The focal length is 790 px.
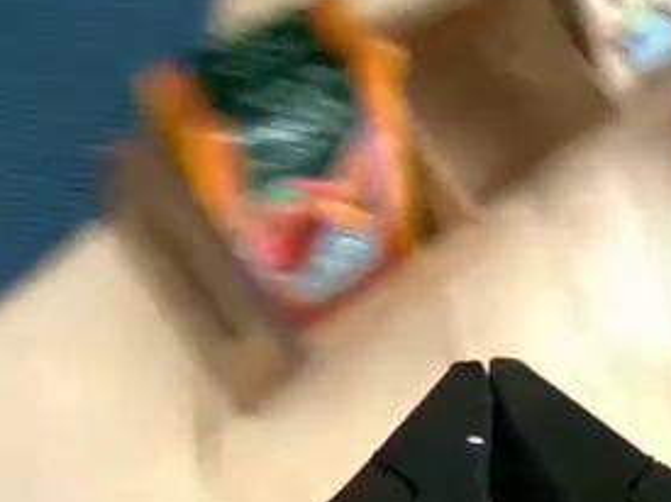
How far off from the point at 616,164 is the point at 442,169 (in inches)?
5.20

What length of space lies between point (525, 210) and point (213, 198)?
0.508 feet

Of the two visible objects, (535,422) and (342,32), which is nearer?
(535,422)

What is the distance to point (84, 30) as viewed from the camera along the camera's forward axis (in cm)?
27.7

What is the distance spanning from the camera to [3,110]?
25.8 centimetres

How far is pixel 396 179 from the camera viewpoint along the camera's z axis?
0.773 ft

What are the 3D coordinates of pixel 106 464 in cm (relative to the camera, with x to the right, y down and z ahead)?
(-6.5, 6.2, 23.2)

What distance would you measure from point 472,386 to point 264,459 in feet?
0.54

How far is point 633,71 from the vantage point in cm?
30.0

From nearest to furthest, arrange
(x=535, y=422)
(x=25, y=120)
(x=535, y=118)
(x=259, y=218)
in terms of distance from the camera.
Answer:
1. (x=535, y=422)
2. (x=259, y=218)
3. (x=25, y=120)
4. (x=535, y=118)

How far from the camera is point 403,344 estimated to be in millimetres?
276

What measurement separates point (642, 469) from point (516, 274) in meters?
0.24

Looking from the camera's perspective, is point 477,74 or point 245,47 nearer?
point 245,47

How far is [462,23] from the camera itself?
0.29 meters

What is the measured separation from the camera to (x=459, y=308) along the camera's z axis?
0.29 m

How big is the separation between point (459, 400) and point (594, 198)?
263 mm

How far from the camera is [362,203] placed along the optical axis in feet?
0.75

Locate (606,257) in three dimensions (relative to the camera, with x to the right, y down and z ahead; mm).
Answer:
(113, 3, 322)

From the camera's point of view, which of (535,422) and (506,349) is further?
(506,349)

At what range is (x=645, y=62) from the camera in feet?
0.99

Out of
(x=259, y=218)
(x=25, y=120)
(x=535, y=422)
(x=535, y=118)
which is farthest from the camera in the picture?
(x=535, y=118)

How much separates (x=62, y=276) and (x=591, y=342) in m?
0.20

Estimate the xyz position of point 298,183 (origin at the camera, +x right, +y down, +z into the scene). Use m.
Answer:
(-0.009, -0.018, 0.217)
